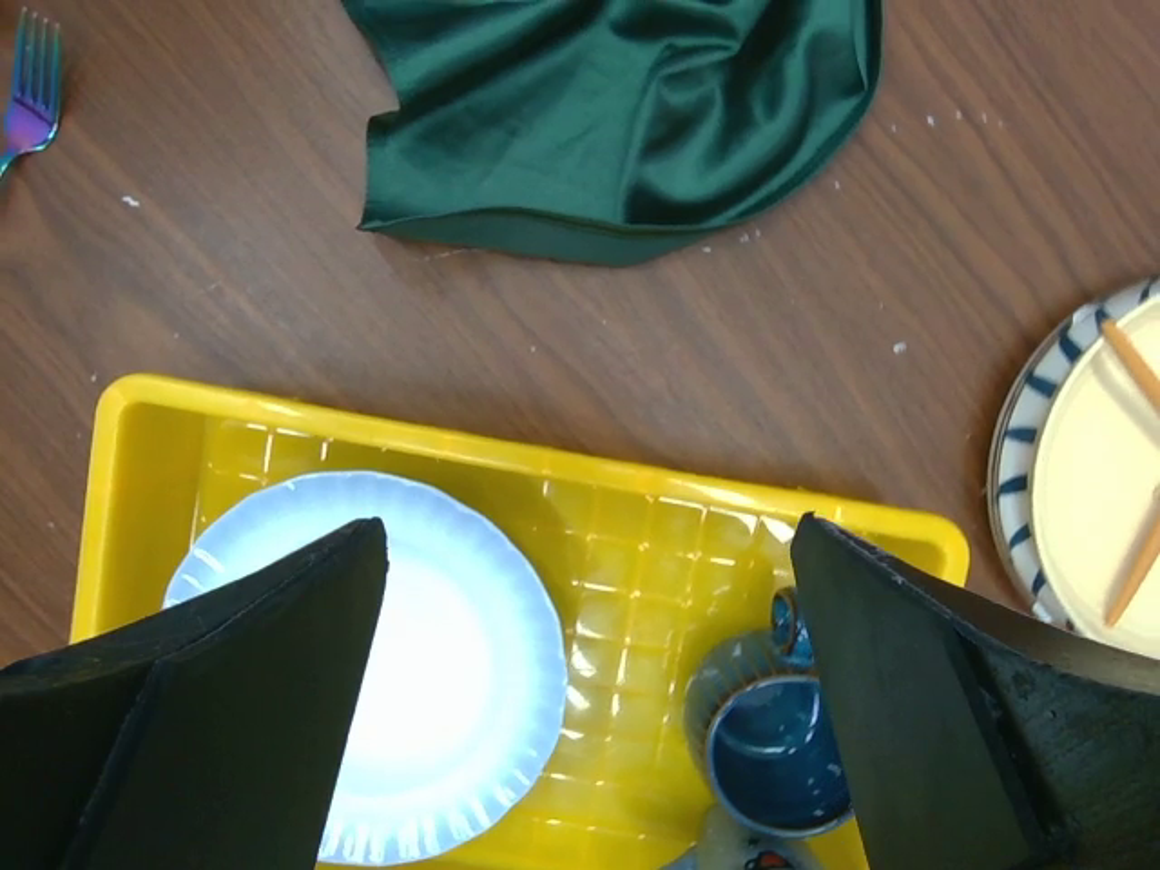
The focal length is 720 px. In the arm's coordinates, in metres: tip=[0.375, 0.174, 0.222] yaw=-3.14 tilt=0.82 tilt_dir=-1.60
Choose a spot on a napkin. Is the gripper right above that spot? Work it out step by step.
Napkin: pixel (586, 131)
Spot straight below the gripper: (579, 468)
Gap right in the image ~ 0.004 m
Gap up in the image ~ 0.157 m
Image right, in the arm's axes = (cos(yaw), sin(yaw)) = (cos(-3.14), sin(-3.14)) = (-1.000, -0.002)
Image up, in the arm's axes = (-sin(yaw), cos(yaw)) = (0.002, -1.000)
Move = gap right * image right + gap up * image up = 0.004 * (-1.000, -0.002) + 0.157 * (0.002, -1.000) = (-0.004, -0.157) m
New position = tip + move = (0.375, 0.174) + (-0.004, -0.157) = (0.371, 0.017) m
Length of the move = sqrt((-0.004)**2 + (-0.157)**2) = 0.157 m
Lined up (within 0.02 m)? 0.157 >= 0.02, so no
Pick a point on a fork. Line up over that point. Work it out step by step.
Fork: pixel (33, 107)
Spot straight below the gripper: (579, 468)
Gap right in the image ~ -0.255 m
Gap up in the image ~ 0.165 m
Image right, in the arm's axes = (cos(yaw), sin(yaw)) = (cos(-3.14), sin(-3.14)) = (-1.000, -0.002)
Image up, in the arm's axes = (-sin(yaw), cos(yaw)) = (0.002, -1.000)
Move = gap right * image right + gap up * image up = -0.255 * (-1.000, -0.002) + 0.165 * (0.002, -1.000) = (0.255, -0.164) m
New position = tip + move = (0.375, 0.174) + (0.255, -0.164) = (0.630, 0.010) m
Length of the move = sqrt(0.255**2 + (-0.164)**2) = 0.303 m
Lined up before the move (within 0.02 m)? 0.303 >= 0.02, so no
